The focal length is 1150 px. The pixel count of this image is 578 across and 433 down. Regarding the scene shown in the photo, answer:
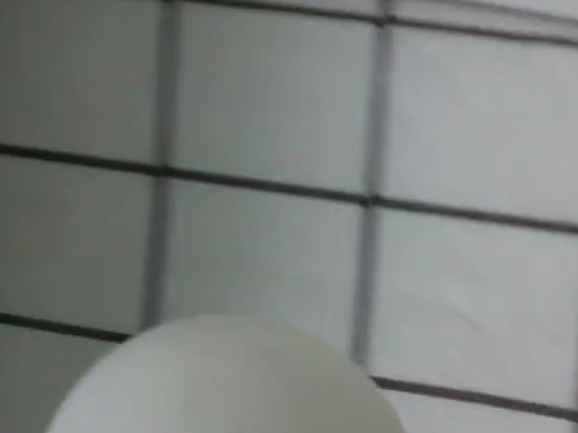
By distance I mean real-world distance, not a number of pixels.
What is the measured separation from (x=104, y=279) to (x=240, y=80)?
0.053 meters

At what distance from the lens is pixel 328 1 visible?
0.822 ft

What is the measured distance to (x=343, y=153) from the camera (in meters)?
0.249

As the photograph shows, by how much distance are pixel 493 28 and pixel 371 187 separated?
4.1 cm

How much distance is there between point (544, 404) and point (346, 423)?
0.463 ft

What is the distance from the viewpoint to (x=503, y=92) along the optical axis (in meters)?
0.247

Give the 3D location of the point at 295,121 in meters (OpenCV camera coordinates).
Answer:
(0.001, -0.021, 0.251)

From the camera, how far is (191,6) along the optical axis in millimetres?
253

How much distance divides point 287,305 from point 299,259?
1.0cm

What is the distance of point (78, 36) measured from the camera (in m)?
0.256

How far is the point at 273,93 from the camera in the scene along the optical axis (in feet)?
0.824

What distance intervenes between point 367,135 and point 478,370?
55mm

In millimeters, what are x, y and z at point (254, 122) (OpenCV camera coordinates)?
(-8, -20, 251)

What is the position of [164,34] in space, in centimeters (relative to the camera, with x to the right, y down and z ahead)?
(-2.7, -4.0, 25.4)

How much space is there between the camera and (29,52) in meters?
0.257

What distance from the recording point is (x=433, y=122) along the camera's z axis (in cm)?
24.8

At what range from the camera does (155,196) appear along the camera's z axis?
25.3 cm

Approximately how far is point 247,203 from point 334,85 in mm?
31
